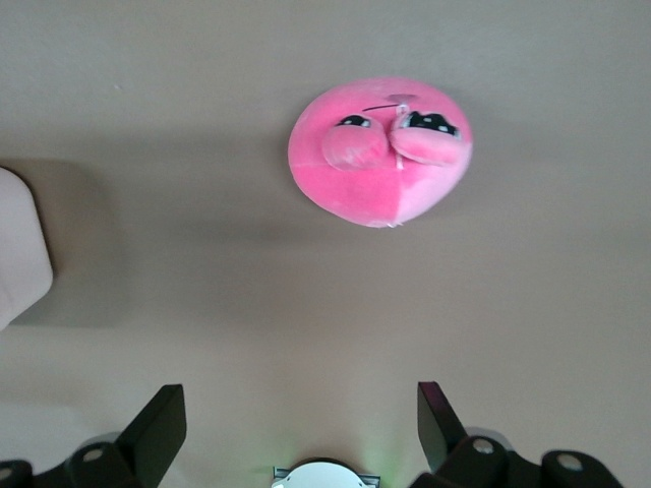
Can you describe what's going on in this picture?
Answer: A round, soft-looking plush lies on a plain grey surface, seen from the robot's wrist or gripper camera. A pale, rounded-corner object is partly visible at the left edge, and dark gripper fingers reach in from the bottom corners.
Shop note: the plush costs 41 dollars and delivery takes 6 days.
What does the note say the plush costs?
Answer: The note says the plush costs 41 dollars.
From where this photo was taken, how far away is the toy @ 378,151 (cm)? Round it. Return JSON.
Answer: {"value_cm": 31}
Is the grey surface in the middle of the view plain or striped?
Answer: Plain
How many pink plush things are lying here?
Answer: One
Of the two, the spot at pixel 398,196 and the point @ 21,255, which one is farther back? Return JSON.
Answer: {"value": "point @ 21,255"}
